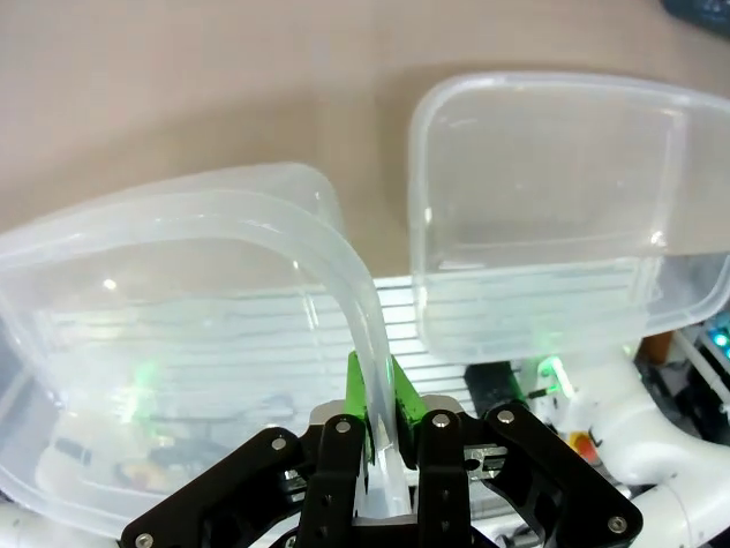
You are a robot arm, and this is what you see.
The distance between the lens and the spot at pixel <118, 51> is 264 millimeters.
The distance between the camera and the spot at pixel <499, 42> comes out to 282 millimeters.
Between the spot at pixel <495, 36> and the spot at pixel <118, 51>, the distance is 302 millimeters.
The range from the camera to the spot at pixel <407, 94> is 302 millimeters.
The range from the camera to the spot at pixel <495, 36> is 279 millimeters.
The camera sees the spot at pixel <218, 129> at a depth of 307 millimeters.
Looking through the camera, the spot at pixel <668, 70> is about 287 millimeters away.
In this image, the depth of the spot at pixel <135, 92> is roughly 283 millimeters.
